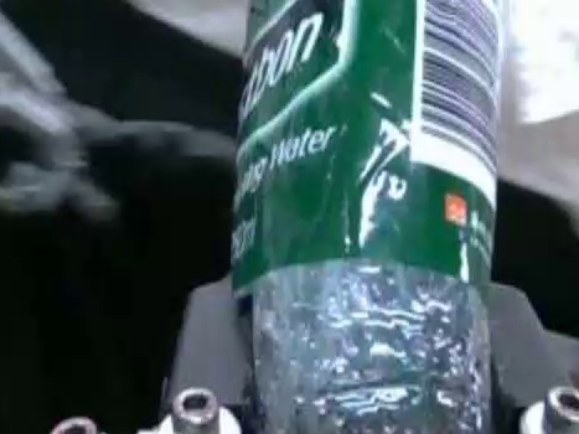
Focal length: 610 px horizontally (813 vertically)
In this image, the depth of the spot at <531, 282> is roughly 0.807 m.
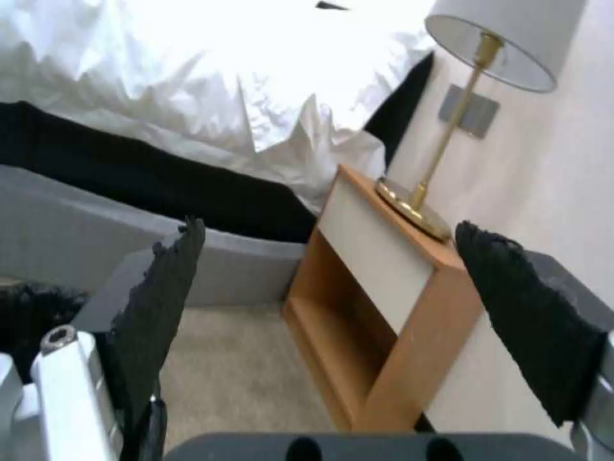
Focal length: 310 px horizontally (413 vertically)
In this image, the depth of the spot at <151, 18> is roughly 0.596 m.
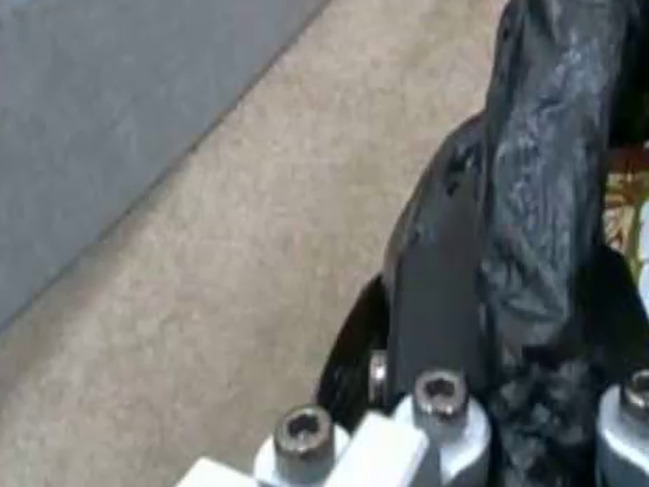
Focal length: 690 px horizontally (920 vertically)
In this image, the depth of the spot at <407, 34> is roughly 0.641 m.
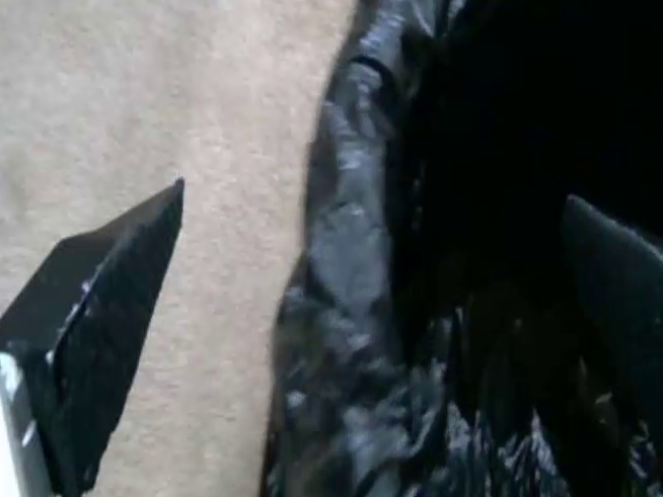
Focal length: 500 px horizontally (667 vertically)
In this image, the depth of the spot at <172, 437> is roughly 0.328 m.
